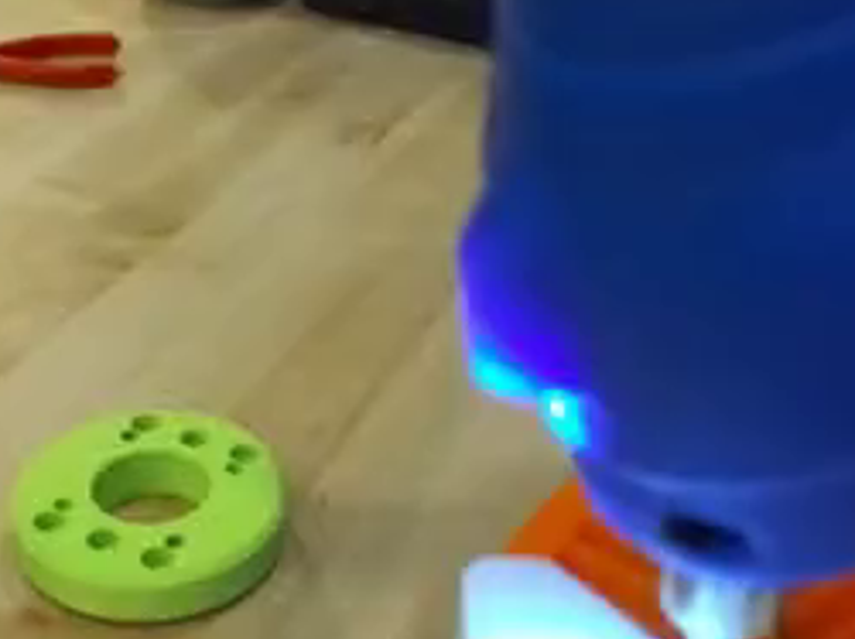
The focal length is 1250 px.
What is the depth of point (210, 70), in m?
0.754
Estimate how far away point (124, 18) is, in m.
0.817
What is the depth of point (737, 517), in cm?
10.9
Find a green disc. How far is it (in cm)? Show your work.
Pixel: (152, 490)
Edges: (11, 515), (282, 515)
Span in the image = 282 − 11 = 271 px
Physical span ≈ 8.4 cm
Distance = focal length × physical span / span in the image = 1250 × 8.4 / 271 = 38.7 cm
